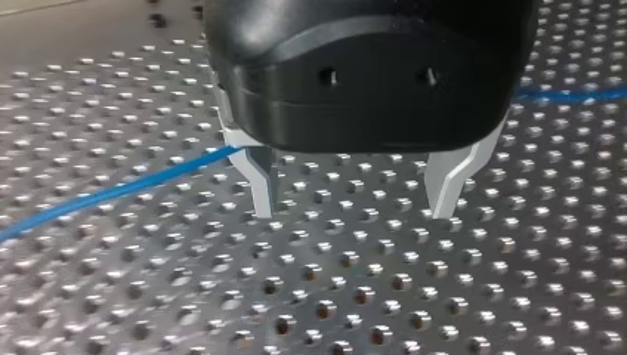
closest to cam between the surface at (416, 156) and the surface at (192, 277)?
surface at (192, 277)
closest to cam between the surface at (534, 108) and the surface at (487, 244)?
surface at (487, 244)
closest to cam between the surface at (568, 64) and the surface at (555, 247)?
surface at (555, 247)
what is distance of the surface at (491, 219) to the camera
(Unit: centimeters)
24.3
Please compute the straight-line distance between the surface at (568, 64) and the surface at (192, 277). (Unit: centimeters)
28.5
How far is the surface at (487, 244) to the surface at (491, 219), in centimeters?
1.6
